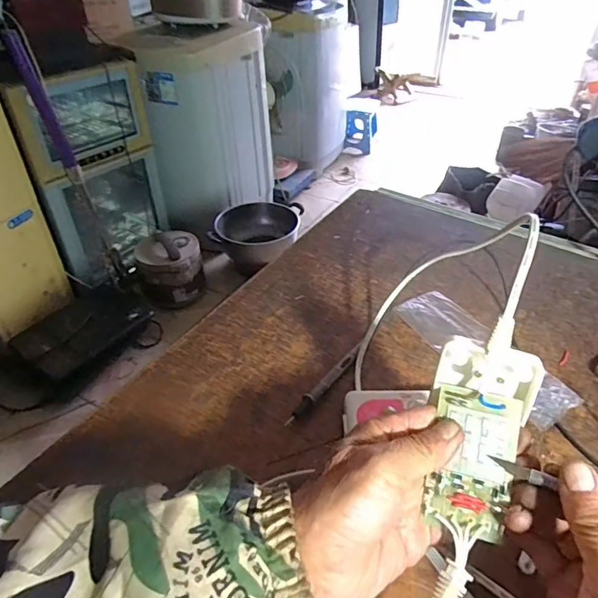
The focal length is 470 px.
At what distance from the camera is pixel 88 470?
36.5cm

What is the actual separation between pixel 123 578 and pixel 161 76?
1522 millimetres

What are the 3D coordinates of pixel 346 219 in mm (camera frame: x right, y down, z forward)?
(65, -109, 636)

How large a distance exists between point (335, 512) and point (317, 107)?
7.493ft

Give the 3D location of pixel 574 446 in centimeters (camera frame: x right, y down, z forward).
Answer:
(22.7, 12.0, 38.7)

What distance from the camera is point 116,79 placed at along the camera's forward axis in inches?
54.31

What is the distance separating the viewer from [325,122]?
2383mm

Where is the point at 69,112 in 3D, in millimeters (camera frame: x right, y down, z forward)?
(-740, -604, 1499)

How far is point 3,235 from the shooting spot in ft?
4.168

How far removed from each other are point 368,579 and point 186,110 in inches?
62.16

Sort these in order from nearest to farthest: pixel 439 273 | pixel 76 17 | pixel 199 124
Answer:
pixel 439 273 < pixel 76 17 < pixel 199 124

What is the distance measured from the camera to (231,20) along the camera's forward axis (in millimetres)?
1685

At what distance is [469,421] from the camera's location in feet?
0.975

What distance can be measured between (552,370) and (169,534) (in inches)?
14.57

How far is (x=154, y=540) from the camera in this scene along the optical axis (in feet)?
0.798

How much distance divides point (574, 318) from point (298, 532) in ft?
1.327

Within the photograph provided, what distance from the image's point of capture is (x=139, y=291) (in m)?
1.662

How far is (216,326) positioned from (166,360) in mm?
61

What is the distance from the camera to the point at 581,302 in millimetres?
524

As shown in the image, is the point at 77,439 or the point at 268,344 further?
the point at 268,344

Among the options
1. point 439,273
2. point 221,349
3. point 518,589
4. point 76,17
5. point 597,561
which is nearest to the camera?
point 597,561

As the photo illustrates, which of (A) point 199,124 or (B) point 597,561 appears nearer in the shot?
(B) point 597,561

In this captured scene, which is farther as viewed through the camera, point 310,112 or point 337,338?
point 310,112
